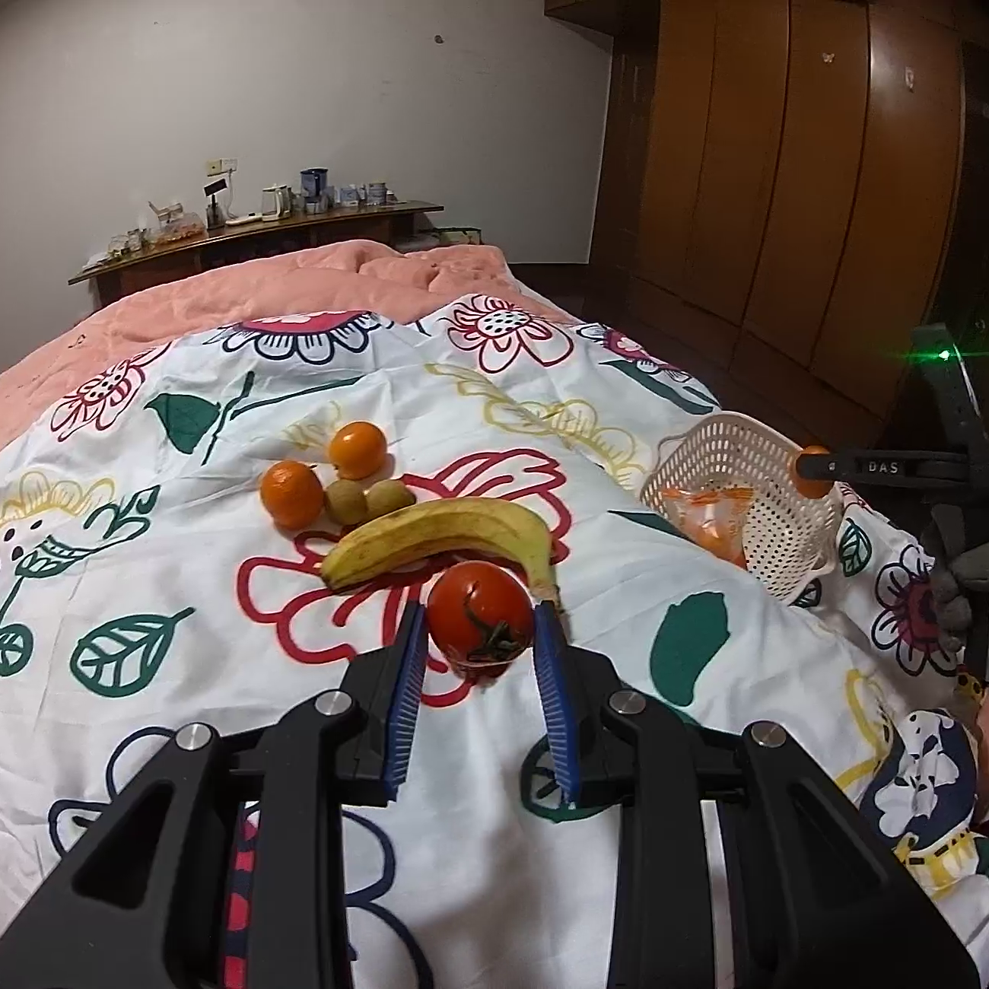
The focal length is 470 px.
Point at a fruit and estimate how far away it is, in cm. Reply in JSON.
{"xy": [357, 448], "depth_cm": 30.4}
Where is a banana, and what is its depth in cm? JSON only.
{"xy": [496, 526], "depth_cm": 23.7}
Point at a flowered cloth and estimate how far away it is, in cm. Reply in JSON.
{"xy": [111, 589], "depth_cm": 18.1}
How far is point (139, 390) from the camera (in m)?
0.434
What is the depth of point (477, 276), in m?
1.240
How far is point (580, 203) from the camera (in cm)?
295.1
